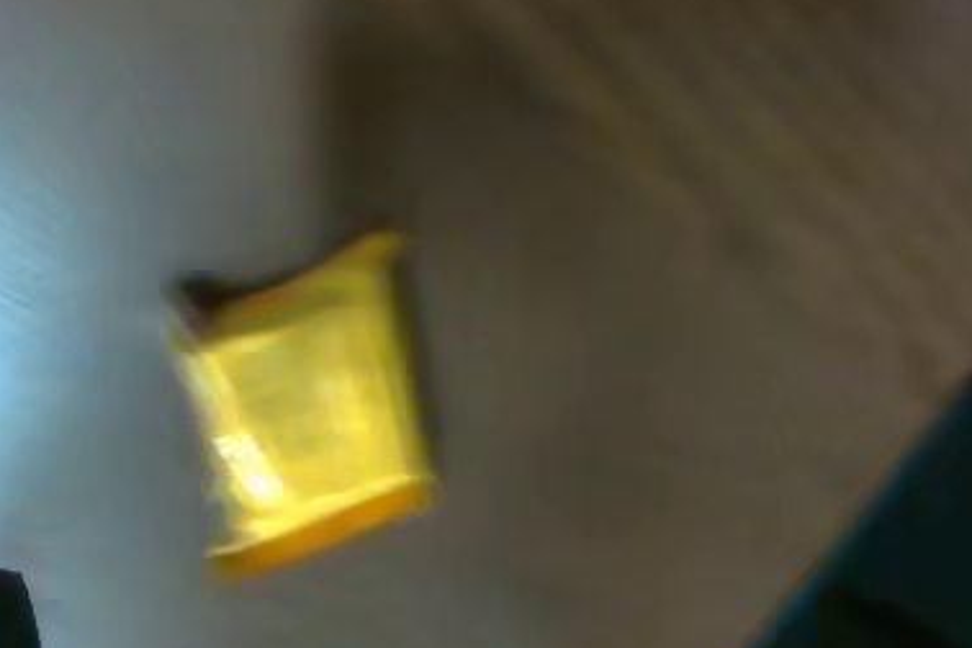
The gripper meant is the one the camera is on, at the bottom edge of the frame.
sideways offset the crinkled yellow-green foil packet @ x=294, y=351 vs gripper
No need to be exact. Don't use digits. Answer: left by twenty-six millimetres
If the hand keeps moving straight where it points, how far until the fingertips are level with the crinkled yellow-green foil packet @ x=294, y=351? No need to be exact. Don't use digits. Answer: ninety-eight millimetres
